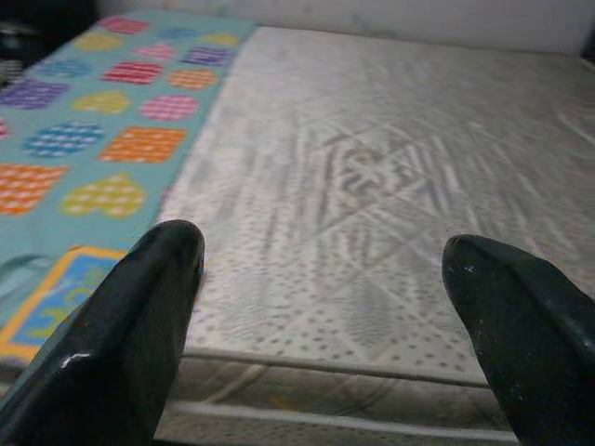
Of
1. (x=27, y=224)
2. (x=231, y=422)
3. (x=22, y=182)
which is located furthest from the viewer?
(x=22, y=182)

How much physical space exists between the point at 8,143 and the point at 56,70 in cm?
34.6

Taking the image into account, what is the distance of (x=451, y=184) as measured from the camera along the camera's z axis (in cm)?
70.9

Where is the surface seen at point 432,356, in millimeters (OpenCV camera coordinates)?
(156, 157, 441)

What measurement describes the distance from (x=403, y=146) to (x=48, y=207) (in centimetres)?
66.5

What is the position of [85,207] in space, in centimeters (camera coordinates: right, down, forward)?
(-33.4, -2.3, 58.7)

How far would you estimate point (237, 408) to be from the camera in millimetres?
433

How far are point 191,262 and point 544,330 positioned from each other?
0.247 feet

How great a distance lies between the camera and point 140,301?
6.6cm

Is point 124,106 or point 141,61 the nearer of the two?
point 124,106

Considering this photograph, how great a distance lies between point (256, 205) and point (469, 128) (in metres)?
0.588

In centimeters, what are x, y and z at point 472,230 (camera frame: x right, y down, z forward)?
(28.2, 1.3, 61.2)

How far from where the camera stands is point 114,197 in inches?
24.03

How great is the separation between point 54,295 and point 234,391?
0.244m

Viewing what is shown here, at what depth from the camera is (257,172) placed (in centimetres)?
68.9

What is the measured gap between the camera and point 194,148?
738 mm

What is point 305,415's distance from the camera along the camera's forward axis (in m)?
0.434

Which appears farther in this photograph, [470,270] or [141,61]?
[141,61]

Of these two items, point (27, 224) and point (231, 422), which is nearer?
point (231, 422)

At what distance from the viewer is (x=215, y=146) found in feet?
2.455

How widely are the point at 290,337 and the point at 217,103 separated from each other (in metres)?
0.636

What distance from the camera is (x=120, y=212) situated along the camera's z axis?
1.914ft

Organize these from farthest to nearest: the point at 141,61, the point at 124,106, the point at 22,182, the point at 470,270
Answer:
the point at 141,61, the point at 124,106, the point at 22,182, the point at 470,270
